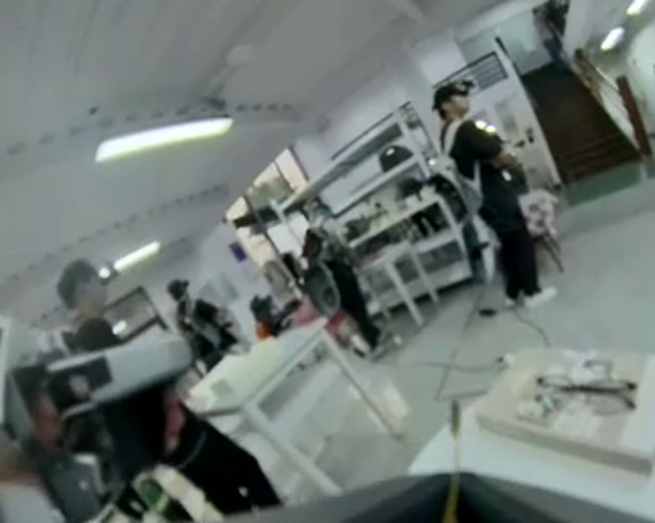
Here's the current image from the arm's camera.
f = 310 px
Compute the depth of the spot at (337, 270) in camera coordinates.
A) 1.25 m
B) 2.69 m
B

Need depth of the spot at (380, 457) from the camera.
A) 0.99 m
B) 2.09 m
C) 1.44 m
C

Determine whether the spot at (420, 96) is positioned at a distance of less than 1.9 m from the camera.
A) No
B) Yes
A

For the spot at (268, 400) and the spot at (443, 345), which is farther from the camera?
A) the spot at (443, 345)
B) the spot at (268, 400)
A

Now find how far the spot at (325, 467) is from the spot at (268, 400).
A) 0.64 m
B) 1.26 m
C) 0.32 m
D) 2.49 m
A

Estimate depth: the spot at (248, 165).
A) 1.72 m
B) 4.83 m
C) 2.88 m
B

